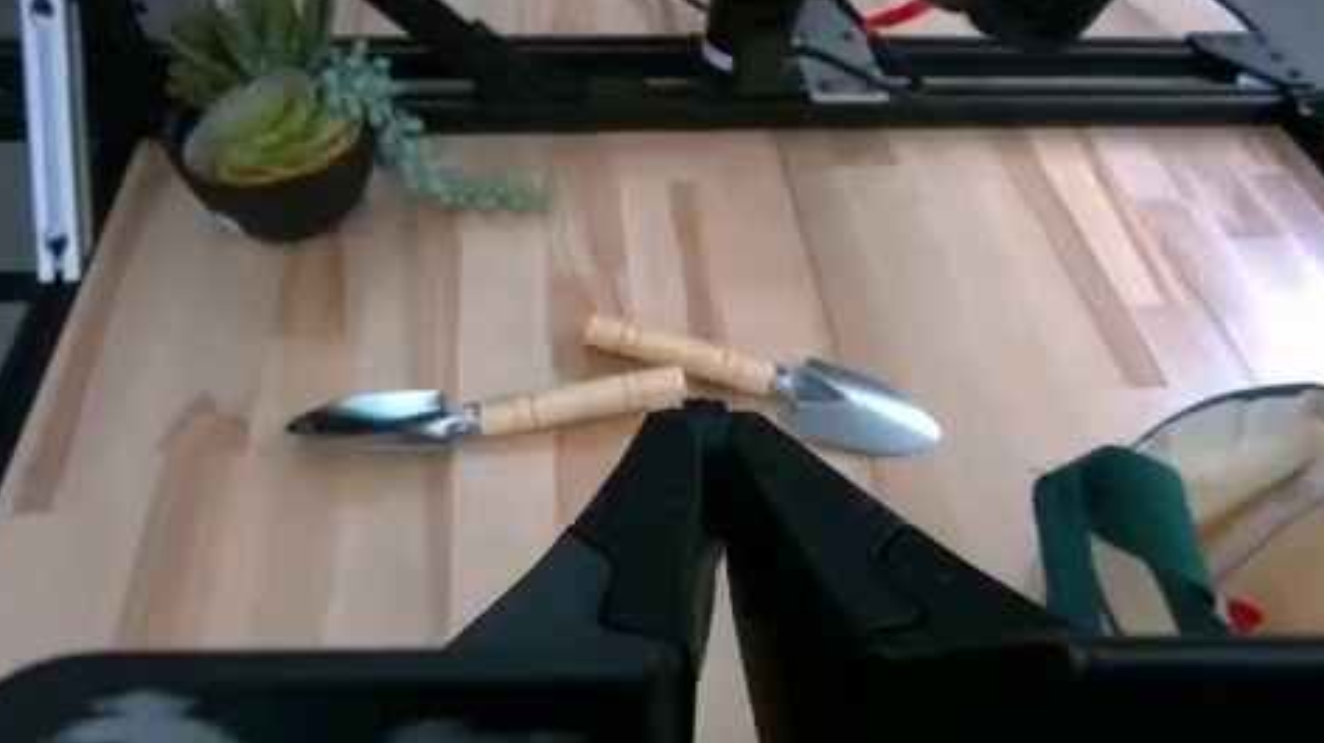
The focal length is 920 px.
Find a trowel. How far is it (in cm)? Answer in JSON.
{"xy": [851, 413], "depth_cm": 42.0}
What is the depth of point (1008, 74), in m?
0.600
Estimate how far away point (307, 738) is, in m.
0.036
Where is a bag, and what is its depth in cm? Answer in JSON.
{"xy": [1280, 517], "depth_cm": 29.8}
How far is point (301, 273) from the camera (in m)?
0.461
